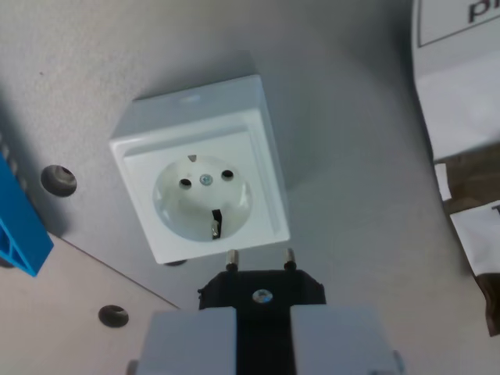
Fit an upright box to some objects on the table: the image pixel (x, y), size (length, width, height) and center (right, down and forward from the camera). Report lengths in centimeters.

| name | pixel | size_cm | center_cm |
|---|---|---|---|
| white power socket | [200, 169] | [6.0, 5.9, 4.9] | [-1.7, -0.9, 21.0] |

